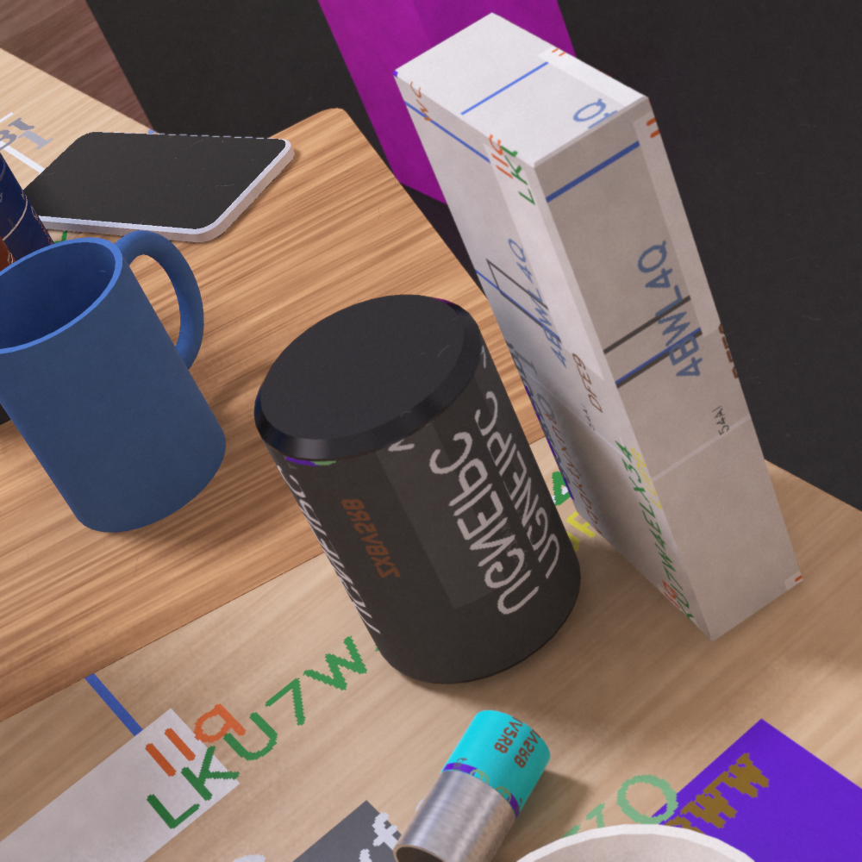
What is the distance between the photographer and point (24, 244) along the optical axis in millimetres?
851

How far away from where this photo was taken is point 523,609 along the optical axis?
0.556 metres

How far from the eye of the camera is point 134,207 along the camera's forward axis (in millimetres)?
888

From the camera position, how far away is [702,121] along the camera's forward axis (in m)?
2.521

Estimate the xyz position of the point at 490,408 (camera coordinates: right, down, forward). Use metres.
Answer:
(0.018, -0.007, 0.525)

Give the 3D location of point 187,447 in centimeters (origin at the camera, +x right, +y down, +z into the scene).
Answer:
(-9.6, 0.7, 69.2)

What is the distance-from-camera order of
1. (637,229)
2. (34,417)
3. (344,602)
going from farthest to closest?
(34,417), (344,602), (637,229)

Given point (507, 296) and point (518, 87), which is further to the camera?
point (507, 296)

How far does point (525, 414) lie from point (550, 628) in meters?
0.121

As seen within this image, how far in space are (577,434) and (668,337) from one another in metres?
0.076

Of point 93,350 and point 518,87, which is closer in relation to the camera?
point 518,87

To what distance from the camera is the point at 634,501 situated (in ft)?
1.758

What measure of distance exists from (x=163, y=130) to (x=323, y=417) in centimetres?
270.0

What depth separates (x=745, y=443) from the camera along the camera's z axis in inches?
20.30

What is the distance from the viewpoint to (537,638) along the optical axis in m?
0.564

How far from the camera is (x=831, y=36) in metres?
2.571

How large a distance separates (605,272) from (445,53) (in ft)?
0.285
